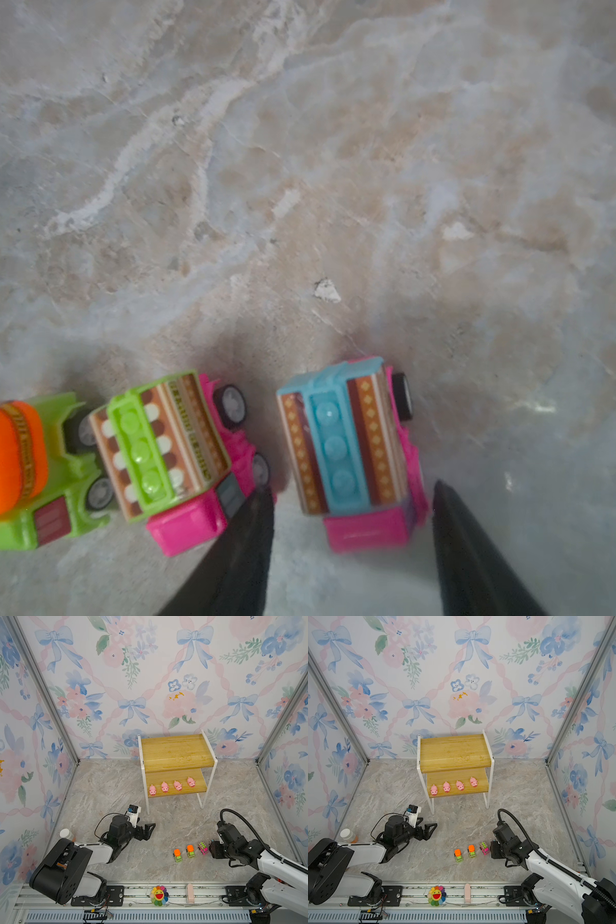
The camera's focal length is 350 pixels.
Depth aside, aligning with the blue-topped pink truck at (344,443) needs a move of 0.1 centimeters to the left and 2.6 centimeters up.
